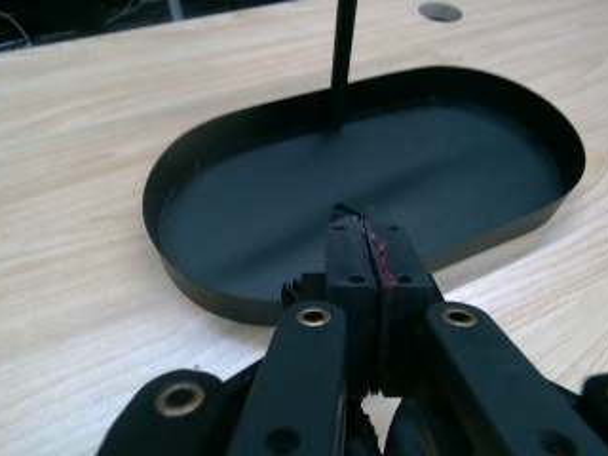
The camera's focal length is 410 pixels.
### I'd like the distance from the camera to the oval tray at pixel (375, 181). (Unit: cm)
About 29 cm.

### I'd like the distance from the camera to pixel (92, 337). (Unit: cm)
About 22 cm.

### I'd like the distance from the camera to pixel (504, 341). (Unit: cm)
About 6 cm.

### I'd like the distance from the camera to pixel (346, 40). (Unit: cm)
About 26 cm.

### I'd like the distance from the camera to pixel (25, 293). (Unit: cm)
About 23 cm.

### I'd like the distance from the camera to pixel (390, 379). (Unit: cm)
About 8 cm.

